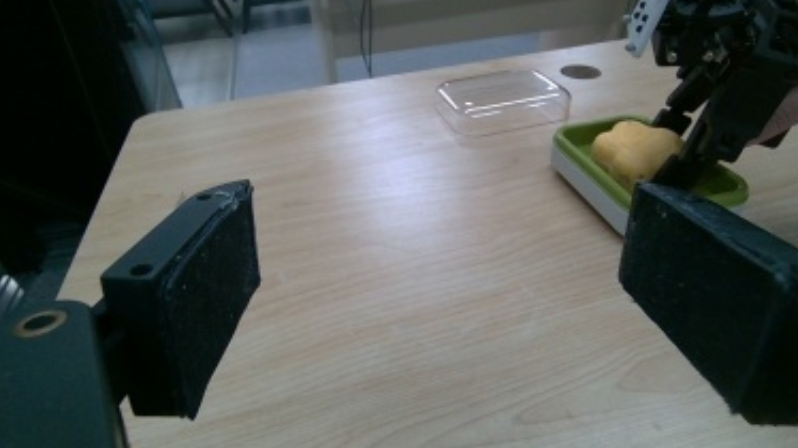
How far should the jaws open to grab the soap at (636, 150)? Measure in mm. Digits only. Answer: 49
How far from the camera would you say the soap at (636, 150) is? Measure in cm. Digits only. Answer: 33.3
